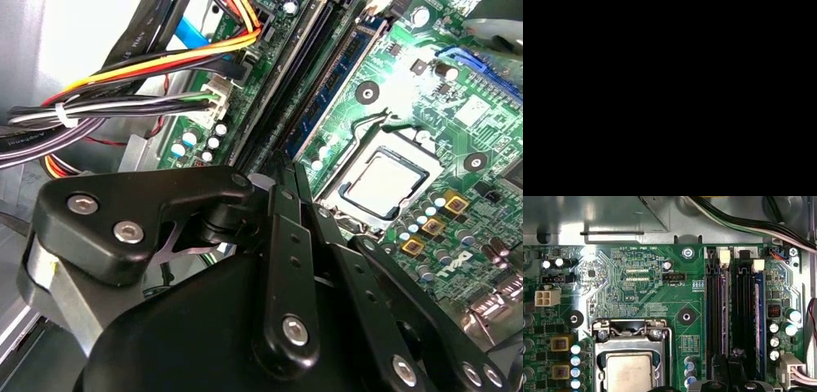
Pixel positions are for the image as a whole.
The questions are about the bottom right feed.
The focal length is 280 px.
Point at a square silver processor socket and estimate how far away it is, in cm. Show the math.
Pixel: (628, 373)
Opposite edges: (606, 378), (652, 376)
Apparent span = √((652 − 606)² + (378 − 376)²) = 46 px
Real span ≈ 2.9 cm
Distance from the camera = focal length × real span ÷ apparent span = 280 × 2.9 ÷ 46 = 17.7 cm
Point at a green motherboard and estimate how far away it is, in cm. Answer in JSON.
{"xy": [647, 283], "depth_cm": 18.9}
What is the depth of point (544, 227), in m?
0.162
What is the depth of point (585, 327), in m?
0.185
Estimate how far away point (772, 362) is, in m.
0.183
